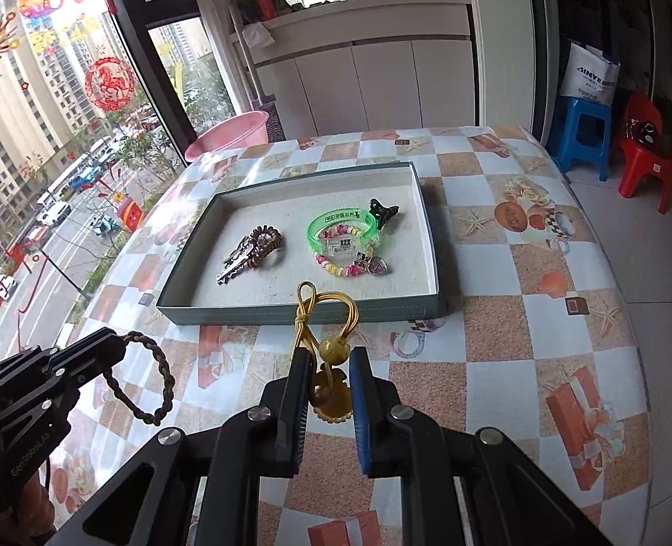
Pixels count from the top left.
- Using depth, how far is the point at (88, 219) from the point at (267, 336)? Tell me briefly.
- 96.1 cm
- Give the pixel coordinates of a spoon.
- I can't find the spoon in this picture.
- What's the spatial distance between the point at (356, 533) and the point at (114, 143)? Tell me briefly.
- roughly 126.9 cm
- Based on this photo, what's the distance between the bead @ (331, 350) and the point at (332, 115)? Tell me briefly.
- Approximately 157.1 cm.
